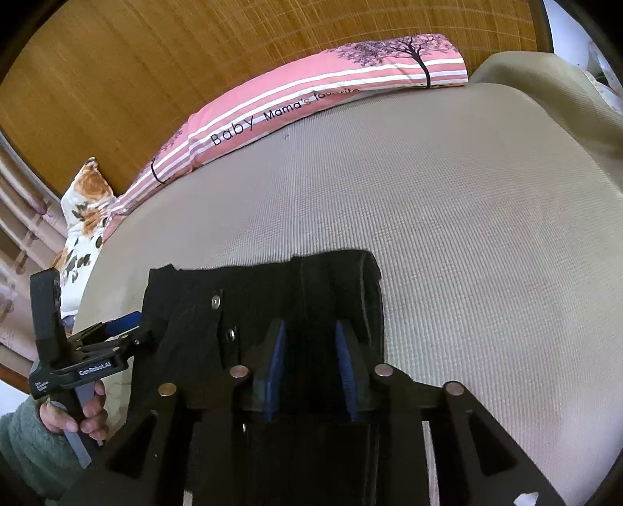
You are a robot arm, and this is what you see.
From the camera's viewpoint, the farther of the point at (370,194) and the point at (144,88) is the point at (144,88).
The distance from the camera to the point at (511,247) is 13.9 cm.
Seen from the camera, the point at (441,228) lies at a depth of 17.5 cm.
The distance between the lens and the point at (156,128) is 51.0 cm.
Of the point at (442,320) and the point at (244,155), the one sitting further away is the point at (244,155).
